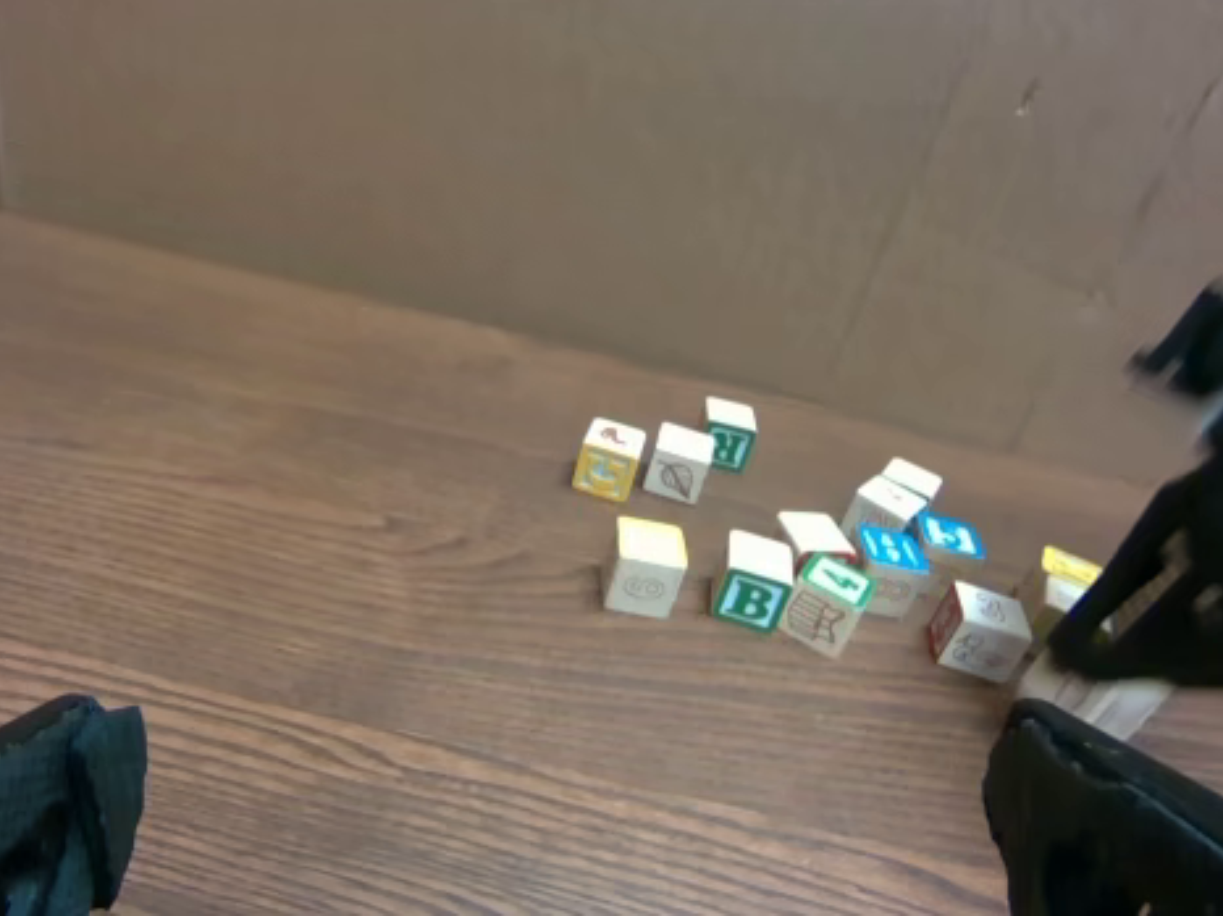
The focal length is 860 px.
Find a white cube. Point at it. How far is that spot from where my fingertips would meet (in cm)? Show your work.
Where the fingertips would meet: pixel (525, 748), depth: about 9.5 cm
White cube: pixel (977, 631), depth: about 38.0 cm
Ahead = object depth - fingertip depth = 38.0 - 9.5 = 28.5 cm
Right of the fingertips: about 20.0 cm
Down from the fingertips: about 4.9 cm
Straight-line distance = sqrt(ahead^2 + right^2 + down^2) = sqrt(28.5^2 + 20.0^2 + 4.9^2) = 35.2 cm
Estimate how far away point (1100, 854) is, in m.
0.066
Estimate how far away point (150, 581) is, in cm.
33.8
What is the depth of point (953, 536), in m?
0.438
